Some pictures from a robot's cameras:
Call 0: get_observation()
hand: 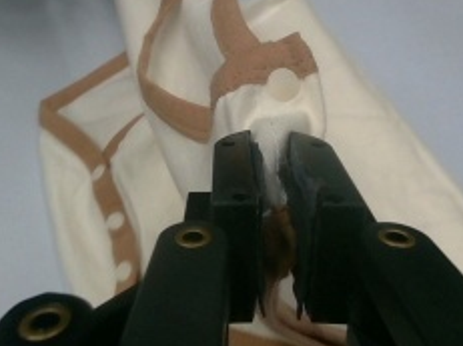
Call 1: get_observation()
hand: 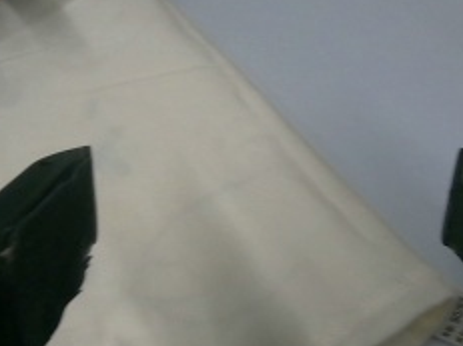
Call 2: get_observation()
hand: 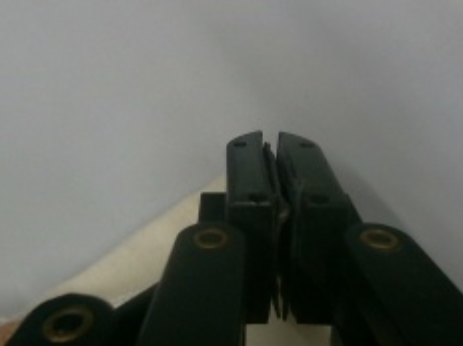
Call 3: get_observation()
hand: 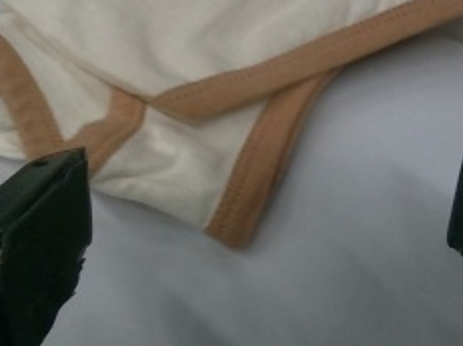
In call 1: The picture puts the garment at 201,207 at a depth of 18 centimetres.
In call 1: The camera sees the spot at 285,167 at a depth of 18 centimetres.
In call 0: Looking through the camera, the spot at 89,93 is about 26 centimetres away.
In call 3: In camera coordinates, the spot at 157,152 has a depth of 13 centimetres.
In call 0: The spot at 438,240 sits 22 centimetres from the camera.
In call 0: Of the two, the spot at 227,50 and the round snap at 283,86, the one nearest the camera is the round snap at 283,86.
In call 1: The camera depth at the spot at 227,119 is 20 centimetres.
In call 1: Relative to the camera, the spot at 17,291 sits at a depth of 6 centimetres.
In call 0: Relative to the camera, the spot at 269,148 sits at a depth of 11 centimetres.
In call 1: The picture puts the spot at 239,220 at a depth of 17 centimetres.
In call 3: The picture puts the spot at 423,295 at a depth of 11 centimetres.
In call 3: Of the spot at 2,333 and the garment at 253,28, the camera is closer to the spot at 2,333.
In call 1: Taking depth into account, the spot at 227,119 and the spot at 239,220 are 5 centimetres apart.
